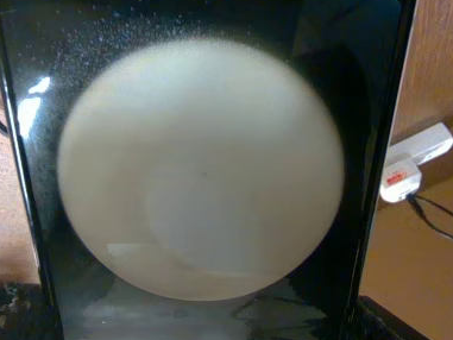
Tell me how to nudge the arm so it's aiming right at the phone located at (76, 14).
Move 2.2 cm left and 6.8 cm up.
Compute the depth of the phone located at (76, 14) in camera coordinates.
Roughly 6.6 cm.
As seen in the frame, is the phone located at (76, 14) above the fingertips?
Yes.
